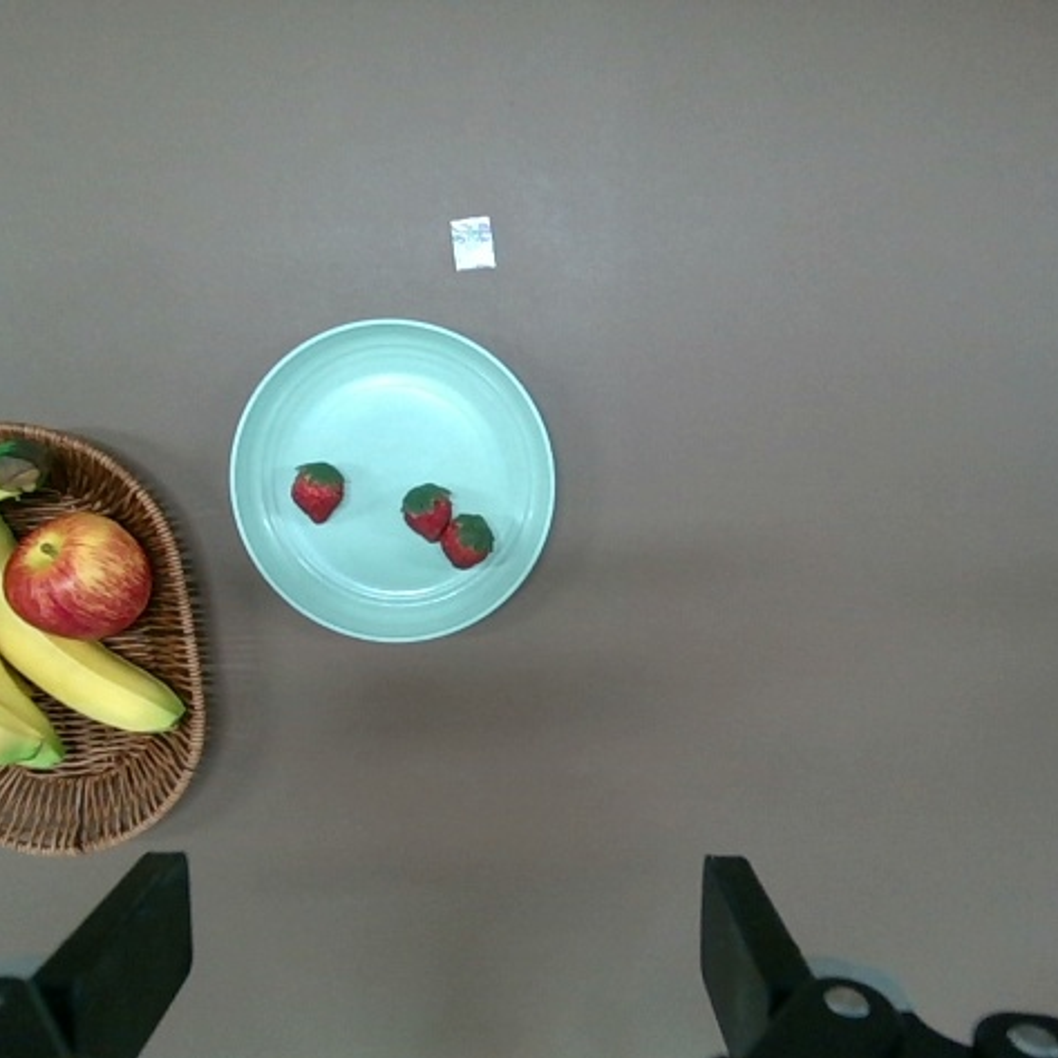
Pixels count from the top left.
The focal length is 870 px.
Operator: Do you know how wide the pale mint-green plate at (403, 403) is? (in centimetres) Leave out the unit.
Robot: 19.7
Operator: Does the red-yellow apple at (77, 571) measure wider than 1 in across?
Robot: yes
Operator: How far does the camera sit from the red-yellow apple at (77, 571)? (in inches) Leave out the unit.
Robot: 19.2
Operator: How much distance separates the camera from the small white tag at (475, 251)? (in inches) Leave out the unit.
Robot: 20.8
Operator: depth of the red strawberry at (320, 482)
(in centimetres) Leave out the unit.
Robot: 51.7
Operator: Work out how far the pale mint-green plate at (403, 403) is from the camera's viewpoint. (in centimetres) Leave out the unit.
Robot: 54.1
